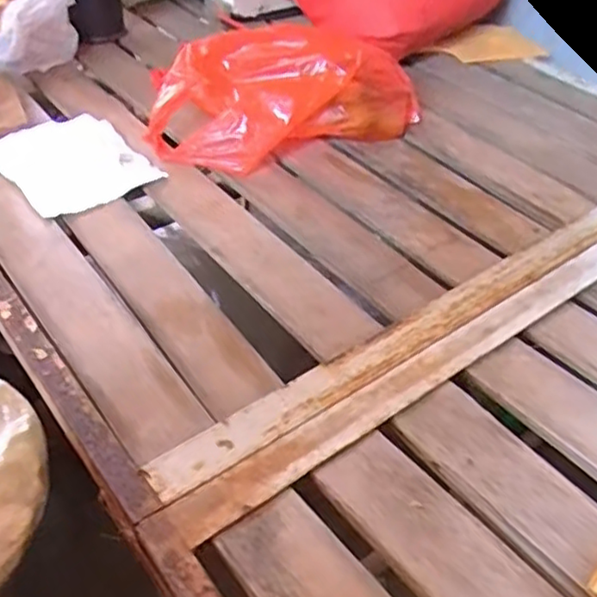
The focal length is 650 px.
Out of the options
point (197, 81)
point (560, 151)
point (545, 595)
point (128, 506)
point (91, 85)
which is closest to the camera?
point (545, 595)

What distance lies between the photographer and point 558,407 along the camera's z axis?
0.46m

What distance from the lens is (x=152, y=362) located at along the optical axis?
478mm

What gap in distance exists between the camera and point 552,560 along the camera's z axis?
366 mm

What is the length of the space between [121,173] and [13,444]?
29.5 centimetres

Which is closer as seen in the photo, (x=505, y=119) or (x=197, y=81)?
(x=197, y=81)

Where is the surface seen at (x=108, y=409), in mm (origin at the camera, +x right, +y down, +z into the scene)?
(-130, 76, 448)

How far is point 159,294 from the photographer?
0.55 m

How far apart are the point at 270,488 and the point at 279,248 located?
0.23 m

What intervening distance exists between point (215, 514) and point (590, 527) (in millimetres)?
221

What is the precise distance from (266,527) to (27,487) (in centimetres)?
18.5

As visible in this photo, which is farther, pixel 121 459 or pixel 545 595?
pixel 121 459

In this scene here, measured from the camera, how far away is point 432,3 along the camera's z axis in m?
0.80

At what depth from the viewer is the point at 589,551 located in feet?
1.21

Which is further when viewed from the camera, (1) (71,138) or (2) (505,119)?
(2) (505,119)

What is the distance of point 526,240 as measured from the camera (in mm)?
603

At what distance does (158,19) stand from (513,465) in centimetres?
91.0

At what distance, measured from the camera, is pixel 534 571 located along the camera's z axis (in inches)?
14.28

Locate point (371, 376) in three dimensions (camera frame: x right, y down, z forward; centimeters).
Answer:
(5.4, 5.7, 47.7)

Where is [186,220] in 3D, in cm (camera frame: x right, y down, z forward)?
(-10.4, -7.3, 60.5)

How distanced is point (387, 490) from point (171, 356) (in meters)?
0.20

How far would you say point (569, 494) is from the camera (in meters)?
0.40

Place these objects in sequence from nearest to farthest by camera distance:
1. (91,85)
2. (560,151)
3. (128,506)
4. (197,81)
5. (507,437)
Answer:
(128,506) → (507,437) → (197,81) → (560,151) → (91,85)
